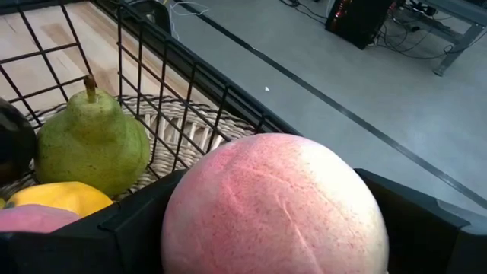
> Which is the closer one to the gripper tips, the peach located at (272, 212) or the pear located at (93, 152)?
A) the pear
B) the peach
B
